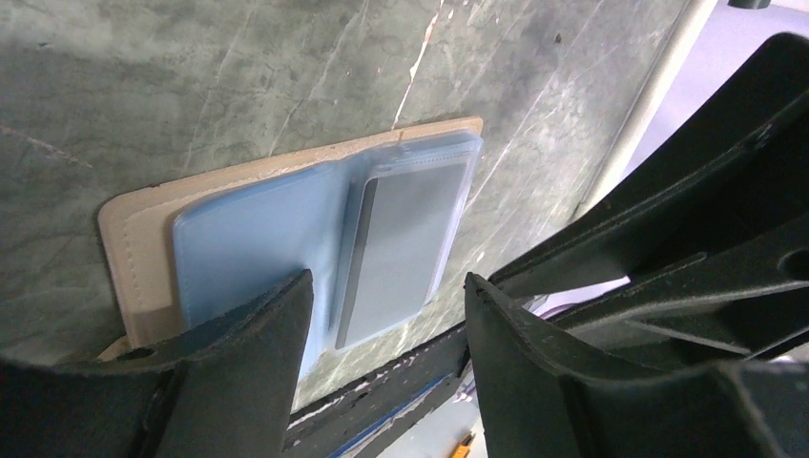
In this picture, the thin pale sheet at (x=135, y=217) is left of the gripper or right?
left
